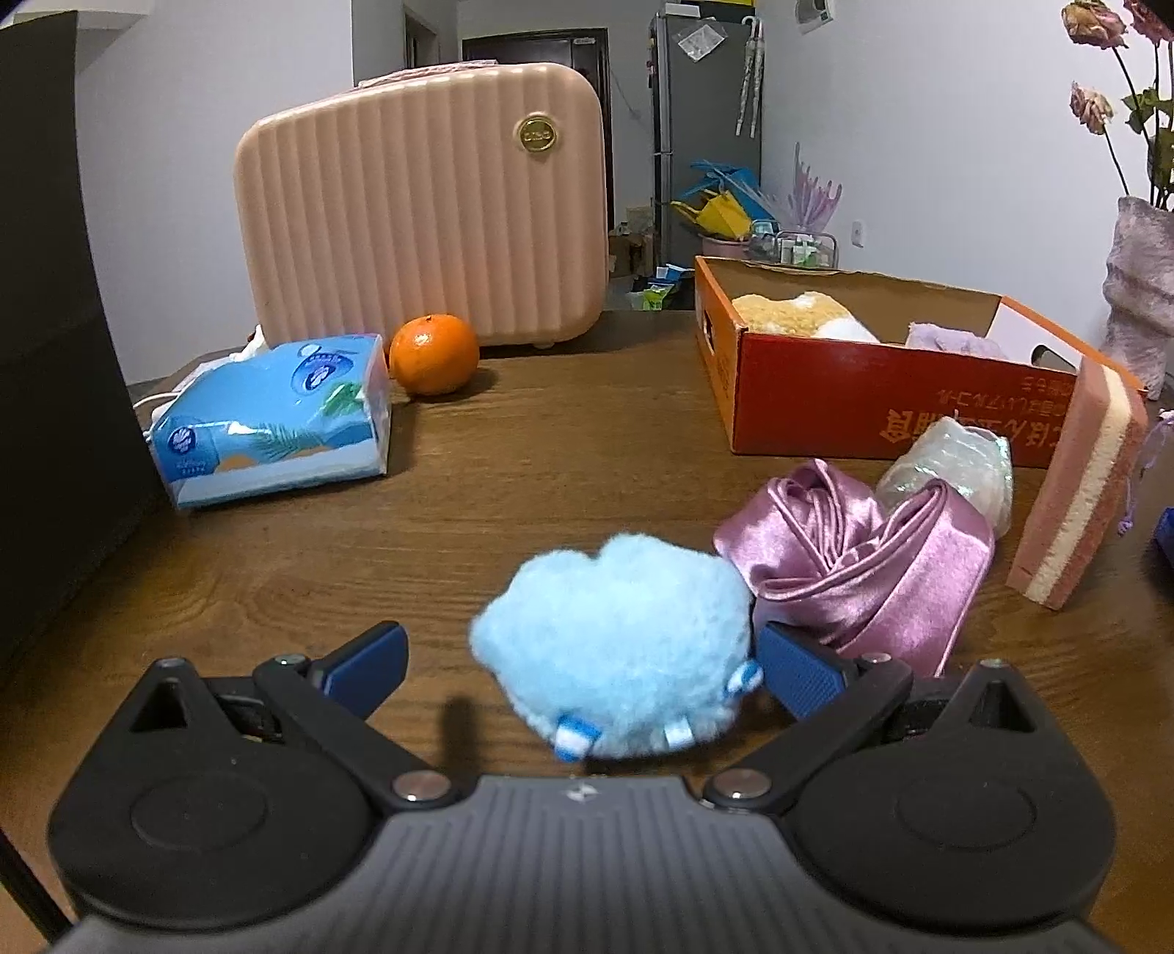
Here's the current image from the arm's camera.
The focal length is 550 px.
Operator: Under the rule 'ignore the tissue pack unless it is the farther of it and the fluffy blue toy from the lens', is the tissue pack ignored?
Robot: No.
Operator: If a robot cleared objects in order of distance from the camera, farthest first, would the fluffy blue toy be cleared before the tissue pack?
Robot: No.
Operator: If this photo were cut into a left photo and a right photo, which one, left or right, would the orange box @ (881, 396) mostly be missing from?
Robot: Left.
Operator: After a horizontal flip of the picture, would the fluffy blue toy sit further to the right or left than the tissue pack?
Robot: Left.
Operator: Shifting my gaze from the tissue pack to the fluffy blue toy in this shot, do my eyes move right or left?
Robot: Right.
